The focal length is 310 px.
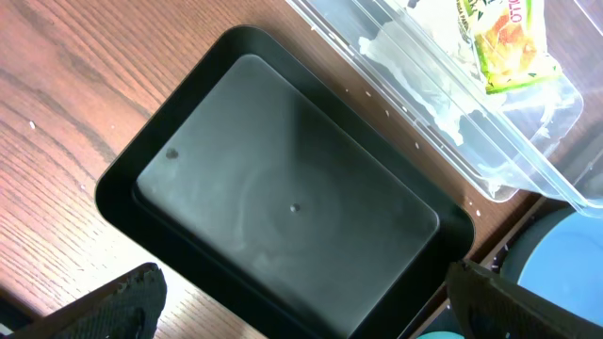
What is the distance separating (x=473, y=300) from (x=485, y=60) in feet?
0.791

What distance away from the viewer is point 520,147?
7.79 inches

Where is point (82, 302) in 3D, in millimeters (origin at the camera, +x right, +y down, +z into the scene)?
(-49, 29, 66)

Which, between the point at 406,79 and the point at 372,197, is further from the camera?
the point at 372,197

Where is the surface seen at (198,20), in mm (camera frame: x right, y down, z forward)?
(-92, -130, 263)

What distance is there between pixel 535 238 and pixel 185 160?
0.338m

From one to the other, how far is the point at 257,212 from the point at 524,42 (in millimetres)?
260

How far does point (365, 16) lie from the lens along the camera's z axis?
0.251 meters

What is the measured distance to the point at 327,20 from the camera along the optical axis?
0.270m

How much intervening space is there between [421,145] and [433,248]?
0.101 meters

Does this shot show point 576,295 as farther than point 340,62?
Yes

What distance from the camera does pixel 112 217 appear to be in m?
0.234

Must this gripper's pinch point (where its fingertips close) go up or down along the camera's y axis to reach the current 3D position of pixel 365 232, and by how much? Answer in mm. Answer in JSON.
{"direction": "down", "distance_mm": 26}

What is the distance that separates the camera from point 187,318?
282mm

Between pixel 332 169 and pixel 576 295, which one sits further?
pixel 576 295

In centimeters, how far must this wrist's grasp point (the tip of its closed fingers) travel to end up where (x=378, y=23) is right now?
18.7

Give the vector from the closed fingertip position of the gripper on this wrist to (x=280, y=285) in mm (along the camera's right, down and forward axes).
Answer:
(-21, 75, 192)

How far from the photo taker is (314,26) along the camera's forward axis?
272 mm

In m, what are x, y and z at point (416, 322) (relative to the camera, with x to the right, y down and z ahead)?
(0.111, 0.151, 0.300)

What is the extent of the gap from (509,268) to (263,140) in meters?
0.275

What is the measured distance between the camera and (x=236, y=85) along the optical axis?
0.269m

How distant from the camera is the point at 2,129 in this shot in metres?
0.253

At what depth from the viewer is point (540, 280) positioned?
0.314 metres

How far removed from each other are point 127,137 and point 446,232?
30.6cm

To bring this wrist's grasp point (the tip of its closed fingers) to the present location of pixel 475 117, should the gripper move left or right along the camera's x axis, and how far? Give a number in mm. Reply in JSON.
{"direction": "right", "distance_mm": 122}
